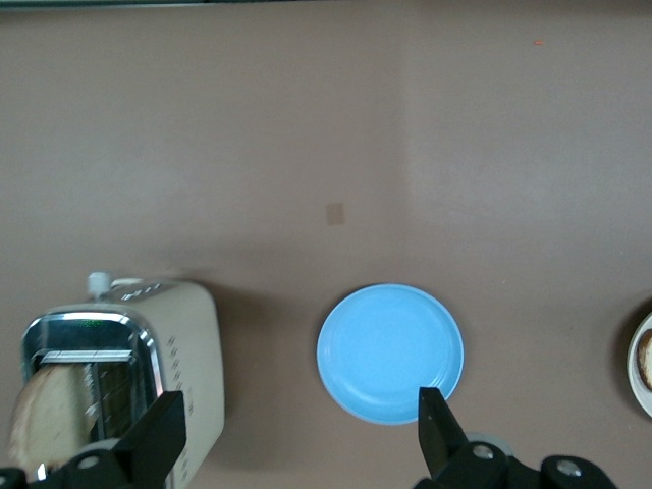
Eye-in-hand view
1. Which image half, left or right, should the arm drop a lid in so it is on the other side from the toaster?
right
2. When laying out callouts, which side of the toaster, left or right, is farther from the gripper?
left
